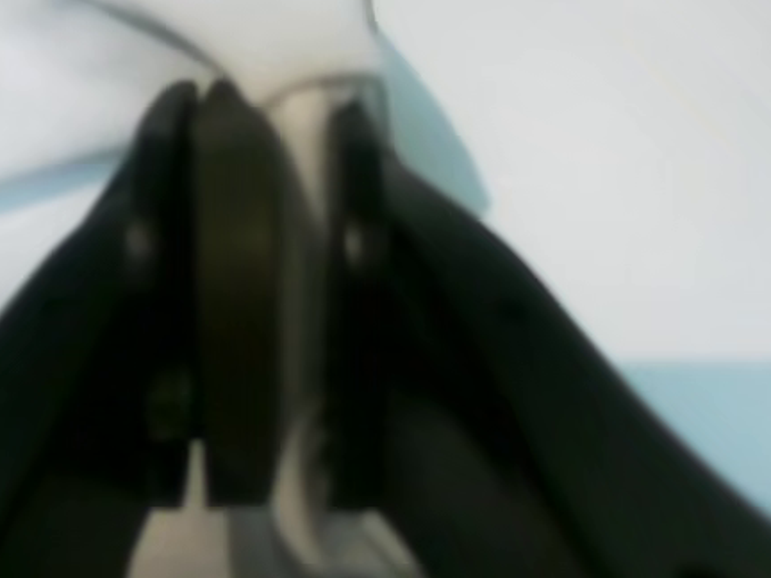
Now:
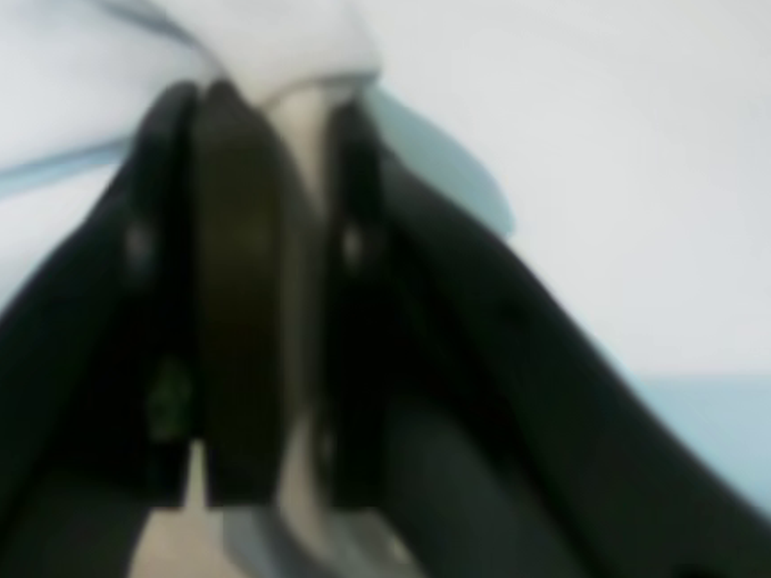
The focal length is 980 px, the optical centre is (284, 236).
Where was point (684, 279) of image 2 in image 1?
out of view
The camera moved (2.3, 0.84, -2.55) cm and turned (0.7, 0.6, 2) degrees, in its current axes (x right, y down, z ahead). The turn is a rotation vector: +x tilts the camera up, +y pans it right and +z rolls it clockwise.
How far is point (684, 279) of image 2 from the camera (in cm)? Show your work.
Match in image 1: out of view, so can't triangulate
Depth ~ 14.6 cm
